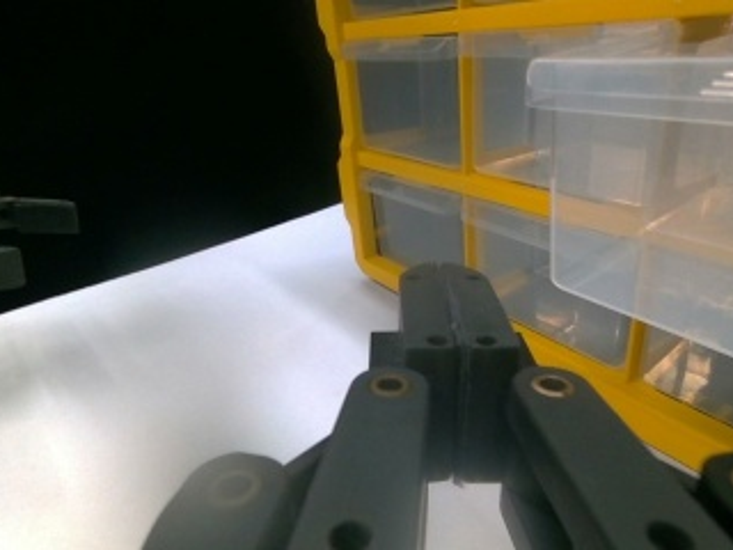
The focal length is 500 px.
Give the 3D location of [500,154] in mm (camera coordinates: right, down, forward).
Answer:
(80, -72, 292)

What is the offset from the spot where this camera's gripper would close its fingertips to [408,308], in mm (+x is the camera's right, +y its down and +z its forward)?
(-7, -2, -15)

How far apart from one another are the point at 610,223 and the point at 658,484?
12.5cm

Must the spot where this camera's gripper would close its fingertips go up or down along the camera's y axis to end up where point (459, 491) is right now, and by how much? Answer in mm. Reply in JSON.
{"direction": "down", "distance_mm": 99}

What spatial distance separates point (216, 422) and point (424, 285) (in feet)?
0.796

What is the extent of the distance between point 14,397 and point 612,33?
16.95 inches

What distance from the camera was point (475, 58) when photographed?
282mm

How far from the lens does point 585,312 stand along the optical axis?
0.279 metres

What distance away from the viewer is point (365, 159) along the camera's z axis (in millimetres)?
401

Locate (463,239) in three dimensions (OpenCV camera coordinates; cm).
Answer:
(6.8, -2.4, 33.9)

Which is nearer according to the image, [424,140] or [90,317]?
[424,140]

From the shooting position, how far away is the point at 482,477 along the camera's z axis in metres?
0.084

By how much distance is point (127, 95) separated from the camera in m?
1.011

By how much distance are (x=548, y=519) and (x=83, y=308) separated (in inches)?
19.66

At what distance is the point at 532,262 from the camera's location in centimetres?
29.9

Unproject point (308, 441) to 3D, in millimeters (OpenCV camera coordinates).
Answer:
(-33, 96, 289)

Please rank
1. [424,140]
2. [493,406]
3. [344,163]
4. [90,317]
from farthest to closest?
1. [90,317]
2. [344,163]
3. [424,140]
4. [493,406]

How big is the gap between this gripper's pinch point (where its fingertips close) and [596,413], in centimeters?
5.2

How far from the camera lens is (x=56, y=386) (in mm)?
368

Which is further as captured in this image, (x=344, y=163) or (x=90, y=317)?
(x=90, y=317)

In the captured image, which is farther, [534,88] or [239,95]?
[239,95]

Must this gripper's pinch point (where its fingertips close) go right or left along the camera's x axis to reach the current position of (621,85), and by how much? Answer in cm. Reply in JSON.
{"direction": "right", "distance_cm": 5.0}

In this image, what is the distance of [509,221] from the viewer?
0.289m

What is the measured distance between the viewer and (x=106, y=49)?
0.971 m

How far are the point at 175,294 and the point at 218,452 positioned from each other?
0.229 meters

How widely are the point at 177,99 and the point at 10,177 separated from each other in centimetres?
34.1

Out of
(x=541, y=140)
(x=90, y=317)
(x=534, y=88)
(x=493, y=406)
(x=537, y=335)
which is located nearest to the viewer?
(x=493, y=406)
